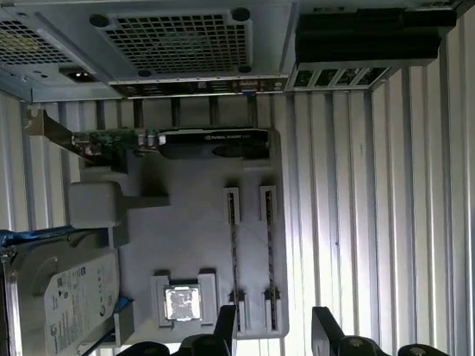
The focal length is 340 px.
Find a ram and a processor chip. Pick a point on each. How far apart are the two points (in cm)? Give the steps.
Ram: pixel (234, 251), depth ≈ 34.6 cm
Processor chip: pixel (182, 303), depth ≈ 34.0 cm
Difference in the image plane ≈ 7.4 cm
Depth difference = 34.6 - 34.0 = 0.6 cm
Straight-line distance = √(difference in the image plane² + depth difference²) = √(7.4² + 0.6²) = 7.4 cm
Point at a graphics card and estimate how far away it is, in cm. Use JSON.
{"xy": [190, 140], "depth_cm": 27.1}
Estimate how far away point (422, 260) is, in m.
0.357
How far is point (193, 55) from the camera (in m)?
0.247
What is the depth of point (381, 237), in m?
0.355
